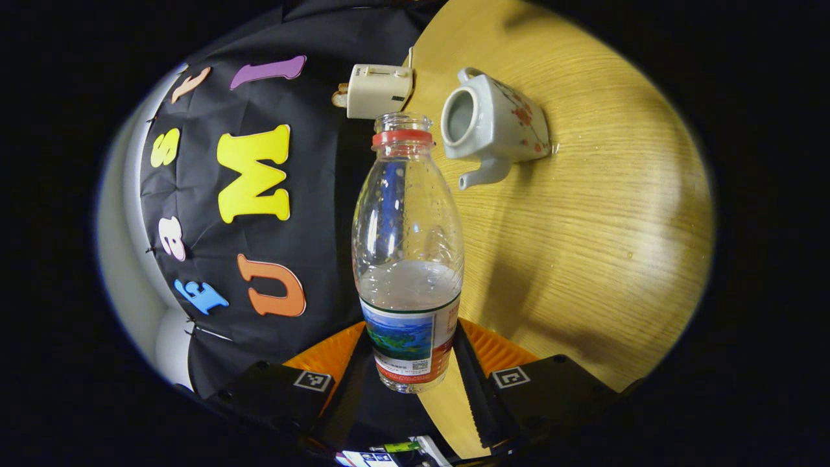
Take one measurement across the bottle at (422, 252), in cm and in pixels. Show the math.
Real size ≈ 5.5 cm
Endpoints: (352, 252), (462, 252)
Size in the image = 462 − 352 = 110 px
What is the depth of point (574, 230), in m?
0.108
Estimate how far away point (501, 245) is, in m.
0.180
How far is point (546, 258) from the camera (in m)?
0.131
